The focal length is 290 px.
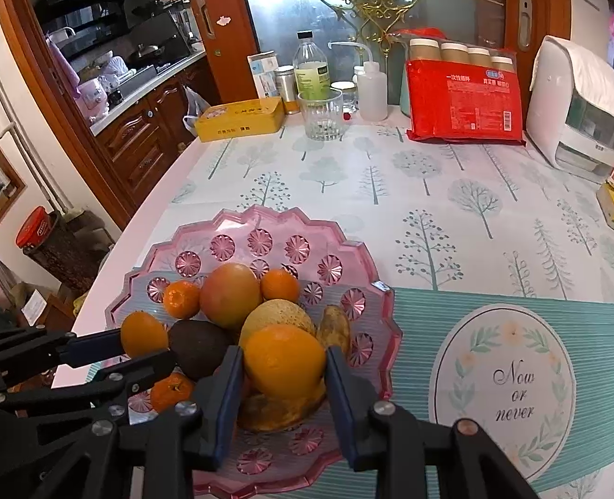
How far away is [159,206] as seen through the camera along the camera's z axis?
45.1 cm

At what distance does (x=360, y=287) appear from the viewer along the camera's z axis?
0.800 feet

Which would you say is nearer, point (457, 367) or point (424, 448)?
point (424, 448)

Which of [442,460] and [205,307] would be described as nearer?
[442,460]

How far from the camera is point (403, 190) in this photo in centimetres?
40.3

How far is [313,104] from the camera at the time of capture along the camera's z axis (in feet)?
1.508

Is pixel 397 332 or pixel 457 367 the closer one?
pixel 397 332

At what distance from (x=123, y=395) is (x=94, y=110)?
1.428 metres

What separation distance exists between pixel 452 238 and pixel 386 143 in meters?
0.237

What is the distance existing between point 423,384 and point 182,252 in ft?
0.941

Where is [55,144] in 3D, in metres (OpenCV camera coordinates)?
(-1.038, -0.489, 0.791)

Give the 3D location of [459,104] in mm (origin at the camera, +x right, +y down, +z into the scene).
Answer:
(284, -273, 424)

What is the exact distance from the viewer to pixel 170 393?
190 millimetres

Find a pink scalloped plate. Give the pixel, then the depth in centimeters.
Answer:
[255, 213], 30.1 centimeters

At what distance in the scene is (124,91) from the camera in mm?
1087

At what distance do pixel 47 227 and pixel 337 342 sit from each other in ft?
4.202

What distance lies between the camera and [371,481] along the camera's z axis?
0.591 ft

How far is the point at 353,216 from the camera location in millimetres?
377
